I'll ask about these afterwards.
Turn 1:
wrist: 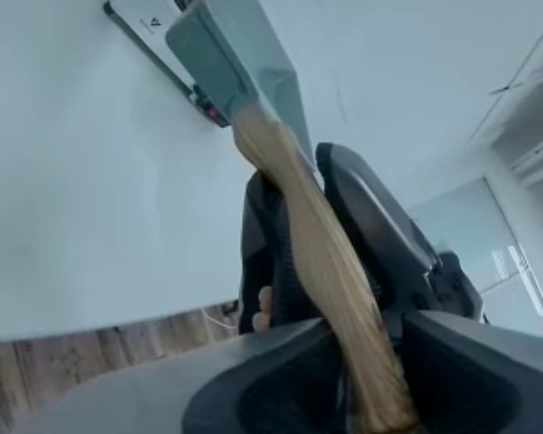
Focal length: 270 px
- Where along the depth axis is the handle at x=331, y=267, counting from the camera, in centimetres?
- 10.5 cm
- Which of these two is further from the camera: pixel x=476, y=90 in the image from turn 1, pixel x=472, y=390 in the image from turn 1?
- Pixel x=476, y=90 in the image from turn 1
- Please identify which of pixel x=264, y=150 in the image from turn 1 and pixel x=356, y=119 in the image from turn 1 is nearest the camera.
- Pixel x=264, y=150 in the image from turn 1
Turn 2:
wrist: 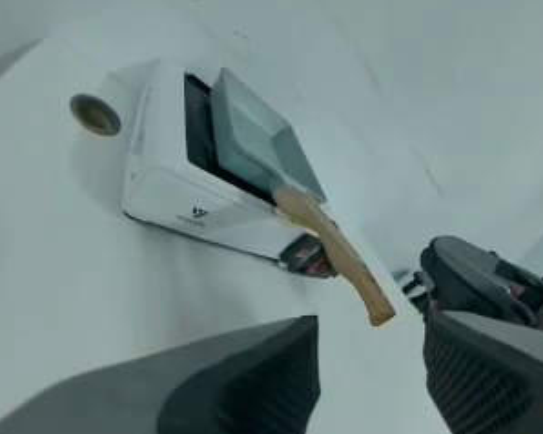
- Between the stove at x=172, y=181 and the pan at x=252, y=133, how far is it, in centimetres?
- 23.0 cm
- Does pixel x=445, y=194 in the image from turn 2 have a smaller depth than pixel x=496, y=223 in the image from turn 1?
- Yes
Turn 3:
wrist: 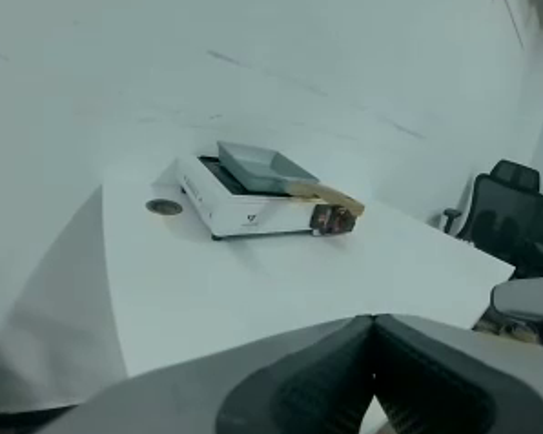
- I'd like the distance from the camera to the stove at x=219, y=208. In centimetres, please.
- 45.8 cm
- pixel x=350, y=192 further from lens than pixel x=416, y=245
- Yes
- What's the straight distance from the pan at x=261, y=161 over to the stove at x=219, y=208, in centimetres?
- 29.6 cm
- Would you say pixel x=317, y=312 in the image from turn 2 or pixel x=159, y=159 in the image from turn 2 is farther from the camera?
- Pixel x=317, y=312 in the image from turn 2
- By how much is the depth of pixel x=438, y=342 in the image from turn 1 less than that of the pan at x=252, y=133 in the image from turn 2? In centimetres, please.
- 37.3 cm
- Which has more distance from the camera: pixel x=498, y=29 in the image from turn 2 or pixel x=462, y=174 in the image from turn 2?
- Pixel x=462, y=174 in the image from turn 2
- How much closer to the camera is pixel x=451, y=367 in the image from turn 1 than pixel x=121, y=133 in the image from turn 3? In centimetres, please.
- 51.0 cm
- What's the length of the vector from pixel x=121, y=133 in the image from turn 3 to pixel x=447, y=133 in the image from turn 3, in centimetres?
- 139.6 cm
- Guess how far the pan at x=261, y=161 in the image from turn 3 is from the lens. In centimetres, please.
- 71.9 cm
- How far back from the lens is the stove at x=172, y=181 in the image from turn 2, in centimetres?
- 25.1 cm
